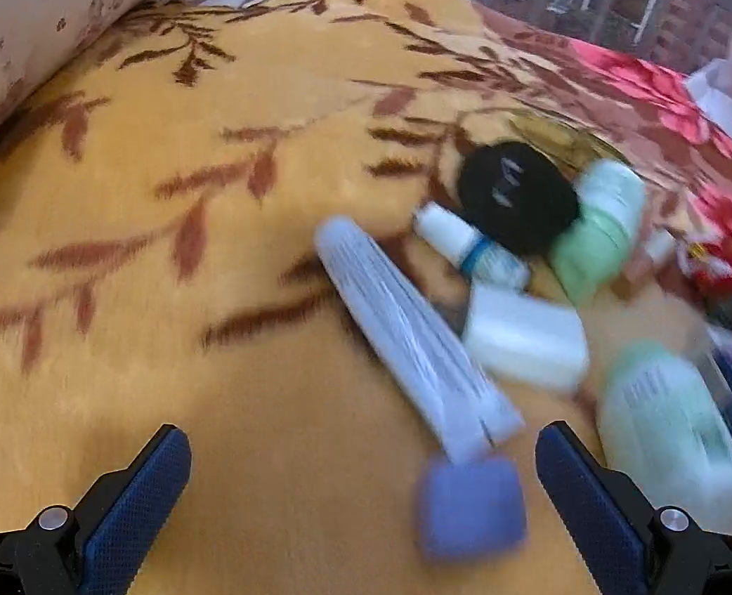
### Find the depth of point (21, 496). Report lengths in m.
0.094

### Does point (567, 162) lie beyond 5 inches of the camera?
Yes

